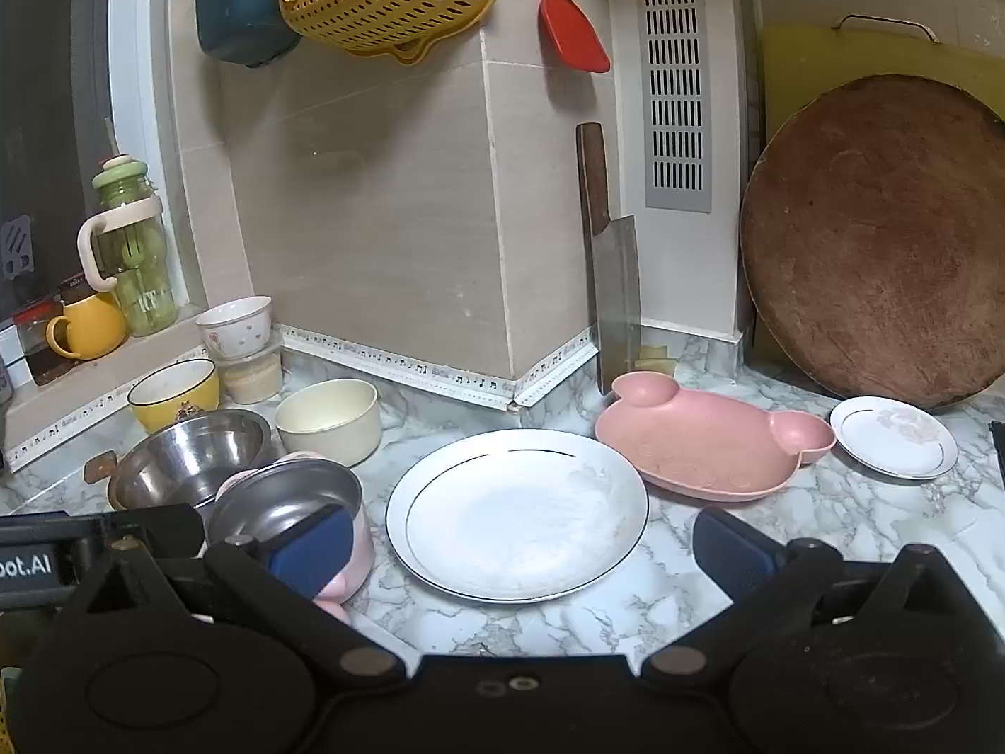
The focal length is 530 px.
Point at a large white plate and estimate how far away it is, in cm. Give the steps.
Position in the image: (514, 516)
Edges: (386, 516), (646, 516)
Size in pixels = 646 - 386 = 260 px
Actual size ≈ 19.9 cm
Depth = focal length * actual size / size in pixels = 530 * 19.9 / 260 = 40.6 cm
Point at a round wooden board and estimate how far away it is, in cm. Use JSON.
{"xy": [899, 248], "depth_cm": 43.2}
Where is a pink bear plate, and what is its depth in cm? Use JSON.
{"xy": [696, 442], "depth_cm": 49.8}
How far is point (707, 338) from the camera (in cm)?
60.2
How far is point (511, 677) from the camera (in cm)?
5.5
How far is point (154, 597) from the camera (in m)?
0.061
